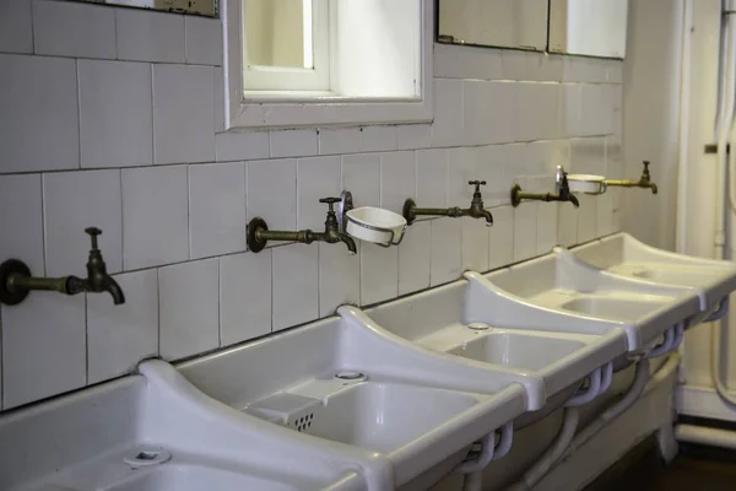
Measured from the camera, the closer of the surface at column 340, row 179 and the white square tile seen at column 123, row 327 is the white square tile seen at column 123, row 327.
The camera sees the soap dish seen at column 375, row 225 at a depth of 9 ft.
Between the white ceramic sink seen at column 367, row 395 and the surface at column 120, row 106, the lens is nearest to the surface at column 120, row 106.
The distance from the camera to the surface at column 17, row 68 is 7 ft.
